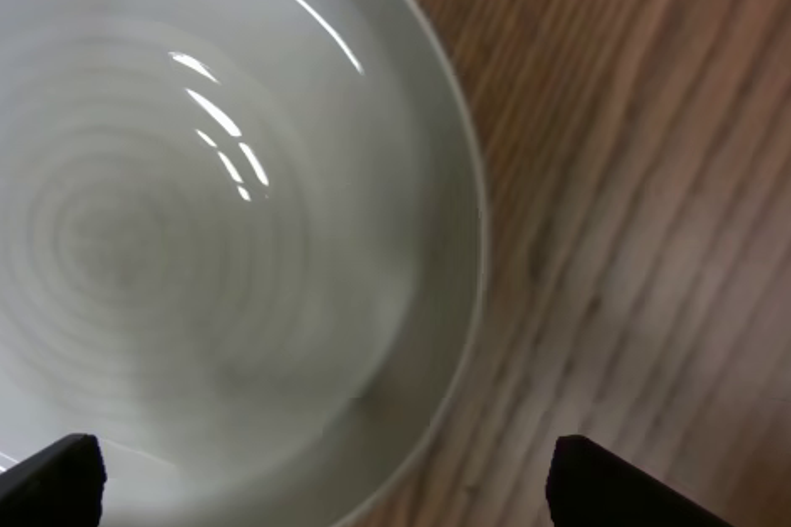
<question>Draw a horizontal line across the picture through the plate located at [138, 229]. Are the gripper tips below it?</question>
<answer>yes</answer>
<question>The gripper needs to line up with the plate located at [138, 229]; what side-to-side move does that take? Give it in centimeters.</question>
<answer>4.9 cm to the left</answer>
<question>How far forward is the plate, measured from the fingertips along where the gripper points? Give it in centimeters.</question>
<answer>about 6.6 cm</answer>
